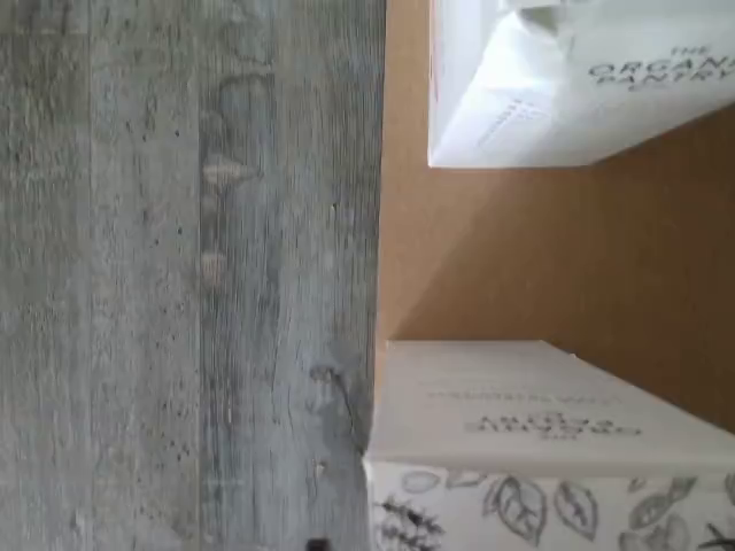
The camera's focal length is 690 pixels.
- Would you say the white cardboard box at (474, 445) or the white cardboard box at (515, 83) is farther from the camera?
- The white cardboard box at (515, 83).
